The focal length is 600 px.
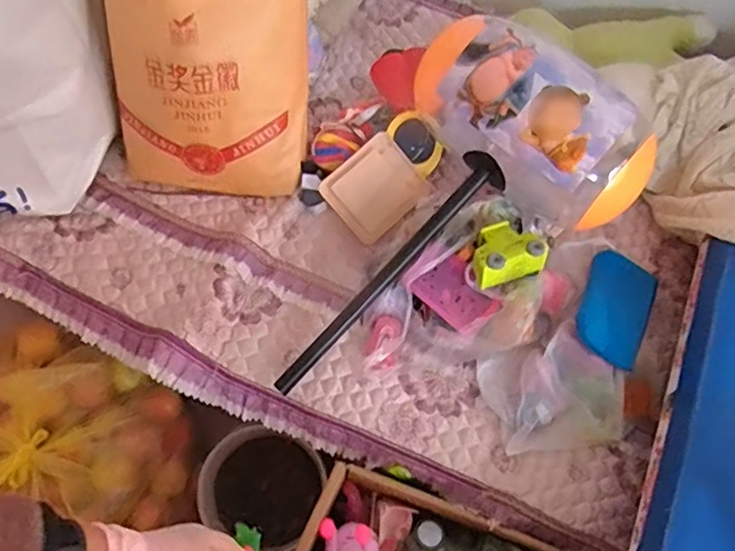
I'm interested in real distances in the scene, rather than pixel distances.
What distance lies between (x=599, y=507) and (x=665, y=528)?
0.476 feet

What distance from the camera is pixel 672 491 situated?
680mm

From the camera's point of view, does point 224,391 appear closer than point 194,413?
Yes

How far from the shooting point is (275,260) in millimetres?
915

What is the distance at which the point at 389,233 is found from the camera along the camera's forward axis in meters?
0.928

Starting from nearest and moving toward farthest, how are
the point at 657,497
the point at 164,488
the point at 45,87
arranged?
the point at 657,497 → the point at 45,87 → the point at 164,488

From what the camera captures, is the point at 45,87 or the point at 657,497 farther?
the point at 45,87

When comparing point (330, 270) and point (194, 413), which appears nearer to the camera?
point (330, 270)

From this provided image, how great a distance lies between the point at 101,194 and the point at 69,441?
1.336ft

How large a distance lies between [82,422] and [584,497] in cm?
78.6

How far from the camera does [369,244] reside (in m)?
0.932

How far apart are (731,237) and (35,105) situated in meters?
0.948

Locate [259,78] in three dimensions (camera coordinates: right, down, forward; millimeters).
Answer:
(-150, -273, 821)

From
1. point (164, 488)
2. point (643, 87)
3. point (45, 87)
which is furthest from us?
point (164, 488)

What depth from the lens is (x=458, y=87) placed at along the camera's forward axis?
0.803 metres

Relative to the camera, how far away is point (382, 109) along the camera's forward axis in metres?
0.974

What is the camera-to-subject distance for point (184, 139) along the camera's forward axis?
861 mm

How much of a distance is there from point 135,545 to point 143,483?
604 millimetres

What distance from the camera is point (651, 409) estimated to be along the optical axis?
844 millimetres

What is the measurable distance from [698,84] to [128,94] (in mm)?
820

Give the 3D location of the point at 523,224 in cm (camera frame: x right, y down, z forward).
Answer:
(22.9, -7.6, 88.4)

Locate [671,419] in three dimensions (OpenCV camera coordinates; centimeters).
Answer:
(37.9, 18.0, 75.2)

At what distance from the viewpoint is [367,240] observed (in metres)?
0.932
